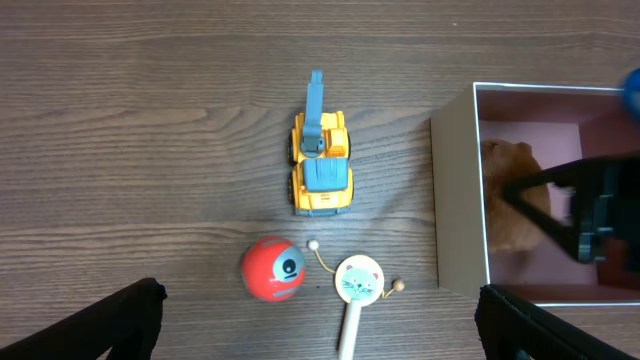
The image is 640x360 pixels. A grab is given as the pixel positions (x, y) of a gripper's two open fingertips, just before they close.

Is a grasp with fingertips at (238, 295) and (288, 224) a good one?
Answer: Yes

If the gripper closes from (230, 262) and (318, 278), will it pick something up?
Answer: Yes

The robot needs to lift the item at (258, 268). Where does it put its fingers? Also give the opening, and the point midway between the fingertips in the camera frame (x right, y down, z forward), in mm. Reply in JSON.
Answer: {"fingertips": [[237, 250], [312, 283]], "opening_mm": 77, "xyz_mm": [-44, 81, 306]}

